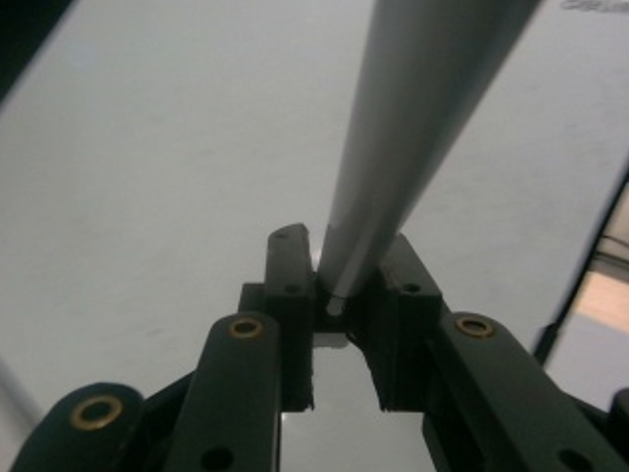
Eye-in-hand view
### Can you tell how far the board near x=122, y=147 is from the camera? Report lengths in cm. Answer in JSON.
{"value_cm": 25.3}

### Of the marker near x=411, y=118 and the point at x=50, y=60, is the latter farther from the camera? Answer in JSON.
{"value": true}

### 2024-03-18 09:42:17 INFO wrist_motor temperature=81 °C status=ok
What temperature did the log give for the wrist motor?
81 °C

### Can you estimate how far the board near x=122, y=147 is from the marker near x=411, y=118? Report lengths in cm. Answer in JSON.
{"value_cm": 24.7}

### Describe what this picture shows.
A black robot gripper has a smooth grey cylinder between its jaws, in front of a large, pale grey-white surface.

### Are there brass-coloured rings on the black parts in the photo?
Yes, there are brass-coloured rings on the black parts.

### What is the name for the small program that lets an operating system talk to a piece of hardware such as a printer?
A device driver

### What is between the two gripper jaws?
A grey cylindrical rod

